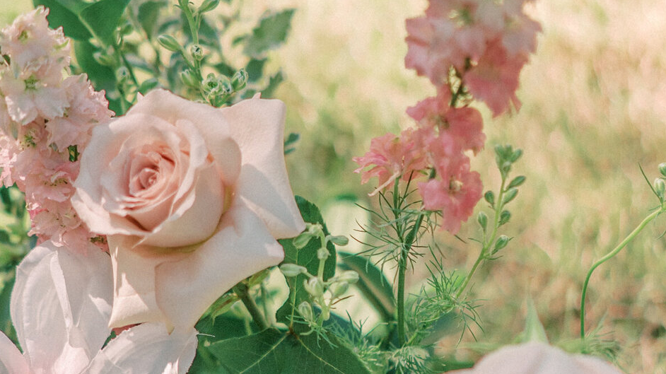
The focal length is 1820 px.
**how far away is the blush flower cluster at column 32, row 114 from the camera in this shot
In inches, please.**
Roughly 30.8 inches from the viewpoint.

